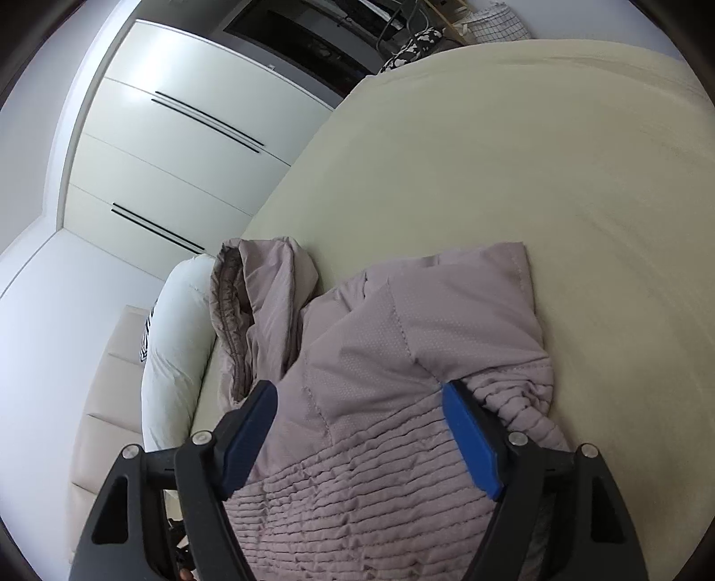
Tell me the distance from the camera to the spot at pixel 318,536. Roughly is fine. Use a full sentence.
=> The z-distance from the camera to the spot at pixel 318,536 is 11 centimeters.
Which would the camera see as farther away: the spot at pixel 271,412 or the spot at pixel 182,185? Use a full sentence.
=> Ranking the spot at pixel 271,412 and the spot at pixel 182,185 by depth, the farther comes out as the spot at pixel 182,185.
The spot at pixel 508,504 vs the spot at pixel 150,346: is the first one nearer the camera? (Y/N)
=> Y
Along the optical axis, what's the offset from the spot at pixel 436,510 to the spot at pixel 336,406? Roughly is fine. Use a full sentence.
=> The depth of the spot at pixel 336,406 minus the depth of the spot at pixel 436,510 comes out to 5 centimeters.
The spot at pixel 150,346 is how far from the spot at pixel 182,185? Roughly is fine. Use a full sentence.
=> The distance of the spot at pixel 182,185 from the spot at pixel 150,346 is about 144 centimeters.
